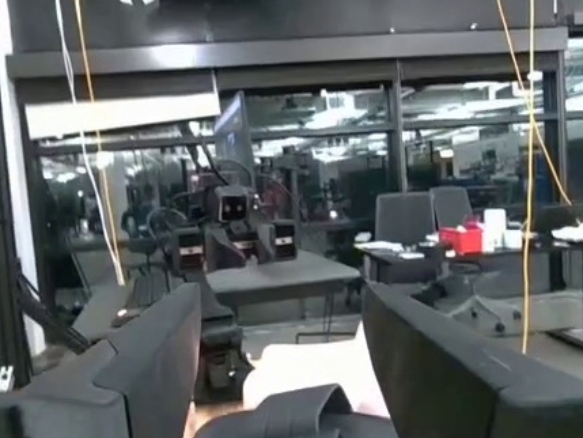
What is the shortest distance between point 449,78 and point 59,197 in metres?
3.44

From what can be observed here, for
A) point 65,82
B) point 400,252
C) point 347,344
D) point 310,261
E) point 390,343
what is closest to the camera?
point 390,343

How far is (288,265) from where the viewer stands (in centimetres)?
135.9

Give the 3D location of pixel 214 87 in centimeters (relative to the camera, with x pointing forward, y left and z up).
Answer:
(351.1, 62.7, 105.4)

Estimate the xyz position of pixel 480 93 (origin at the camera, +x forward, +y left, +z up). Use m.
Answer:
(4.063, -1.647, 1.105)

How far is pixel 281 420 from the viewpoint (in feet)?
1.13

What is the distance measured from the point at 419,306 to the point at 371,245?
298.1 centimetres

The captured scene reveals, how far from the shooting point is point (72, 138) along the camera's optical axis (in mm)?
3321

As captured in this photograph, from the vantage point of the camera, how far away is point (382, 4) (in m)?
3.71

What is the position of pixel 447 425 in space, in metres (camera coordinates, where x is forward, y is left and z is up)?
(0.073, -0.025, -0.033)

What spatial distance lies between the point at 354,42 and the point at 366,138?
78.2 centimetres

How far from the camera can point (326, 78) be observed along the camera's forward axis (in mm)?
3728

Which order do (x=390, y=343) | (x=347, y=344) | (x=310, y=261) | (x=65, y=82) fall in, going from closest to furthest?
(x=390, y=343) < (x=347, y=344) < (x=310, y=261) < (x=65, y=82)

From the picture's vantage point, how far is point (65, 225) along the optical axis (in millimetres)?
3391

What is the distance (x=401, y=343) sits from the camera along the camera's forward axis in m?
0.09

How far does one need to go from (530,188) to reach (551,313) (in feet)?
3.53

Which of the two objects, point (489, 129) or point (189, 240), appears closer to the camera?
point (189, 240)

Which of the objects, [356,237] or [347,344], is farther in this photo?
[356,237]

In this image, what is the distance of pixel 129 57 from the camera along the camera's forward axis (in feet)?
10.86

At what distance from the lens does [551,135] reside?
4.21 m

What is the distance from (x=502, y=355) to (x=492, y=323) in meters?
3.84

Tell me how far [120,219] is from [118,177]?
1.113ft

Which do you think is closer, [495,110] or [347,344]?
[347,344]
